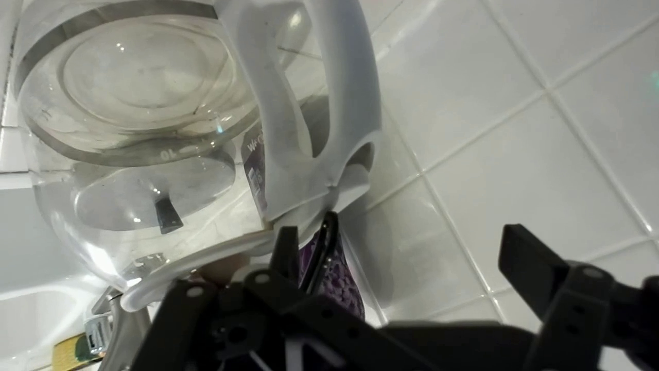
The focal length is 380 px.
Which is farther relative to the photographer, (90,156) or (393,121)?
(393,121)

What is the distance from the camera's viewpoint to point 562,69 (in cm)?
25.1

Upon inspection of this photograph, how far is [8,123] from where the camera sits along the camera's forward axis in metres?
0.240

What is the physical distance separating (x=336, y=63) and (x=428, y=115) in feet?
0.594

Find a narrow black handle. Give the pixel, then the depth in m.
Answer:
(323,253), 0.166 m

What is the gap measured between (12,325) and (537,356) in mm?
853

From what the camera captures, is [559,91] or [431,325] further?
[559,91]

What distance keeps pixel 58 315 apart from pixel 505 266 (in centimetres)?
84.0

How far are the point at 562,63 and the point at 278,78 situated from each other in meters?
0.192

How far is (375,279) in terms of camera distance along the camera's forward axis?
14.56 inches

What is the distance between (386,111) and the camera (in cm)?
34.9

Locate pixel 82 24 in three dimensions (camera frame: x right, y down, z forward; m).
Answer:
(-0.116, -0.076, 0.175)

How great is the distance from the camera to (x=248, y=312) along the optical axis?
0.370 ft

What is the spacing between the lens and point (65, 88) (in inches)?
8.60

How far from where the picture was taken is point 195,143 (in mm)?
320

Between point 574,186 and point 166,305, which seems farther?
point 574,186

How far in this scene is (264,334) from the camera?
0.377 feet

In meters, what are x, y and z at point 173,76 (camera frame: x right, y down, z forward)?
(-0.107, -0.075, 0.254)
